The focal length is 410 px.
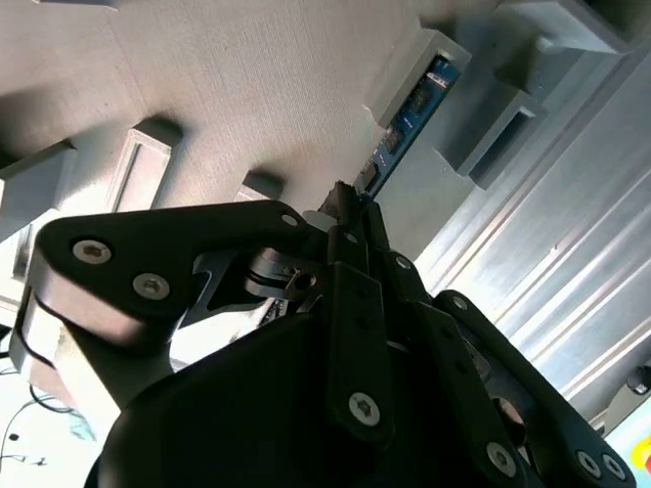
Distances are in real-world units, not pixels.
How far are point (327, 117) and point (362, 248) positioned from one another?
2.67 inches

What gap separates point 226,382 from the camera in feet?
0.219

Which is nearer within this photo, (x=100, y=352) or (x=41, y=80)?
(x=100, y=352)

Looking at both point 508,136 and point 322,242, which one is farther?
point 508,136

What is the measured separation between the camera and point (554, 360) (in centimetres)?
24.0

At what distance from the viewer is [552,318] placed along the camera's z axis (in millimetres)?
224

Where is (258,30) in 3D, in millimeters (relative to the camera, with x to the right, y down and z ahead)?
(-24, -78, 147)

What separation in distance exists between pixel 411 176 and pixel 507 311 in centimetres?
10.1

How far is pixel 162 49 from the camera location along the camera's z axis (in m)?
0.150

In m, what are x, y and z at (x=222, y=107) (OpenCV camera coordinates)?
(-0.041, -0.054, 0.161)

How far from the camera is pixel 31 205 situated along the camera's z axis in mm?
161

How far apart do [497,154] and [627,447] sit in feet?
0.624

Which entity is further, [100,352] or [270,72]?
[270,72]

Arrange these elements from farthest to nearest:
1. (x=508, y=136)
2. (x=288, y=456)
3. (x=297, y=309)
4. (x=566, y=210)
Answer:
(x=566, y=210) → (x=508, y=136) → (x=297, y=309) → (x=288, y=456)

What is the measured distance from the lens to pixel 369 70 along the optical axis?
0.154 metres

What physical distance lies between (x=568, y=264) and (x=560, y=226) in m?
0.024

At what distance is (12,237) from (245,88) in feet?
0.475

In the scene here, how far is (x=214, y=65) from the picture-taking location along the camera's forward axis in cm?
15.3

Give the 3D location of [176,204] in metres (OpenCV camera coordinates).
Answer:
(-0.067, -0.018, 0.182)

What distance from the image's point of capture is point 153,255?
8.2 cm

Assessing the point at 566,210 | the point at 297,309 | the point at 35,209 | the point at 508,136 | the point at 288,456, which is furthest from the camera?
the point at 566,210

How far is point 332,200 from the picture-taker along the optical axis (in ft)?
0.500

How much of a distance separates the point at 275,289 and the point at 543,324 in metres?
0.180
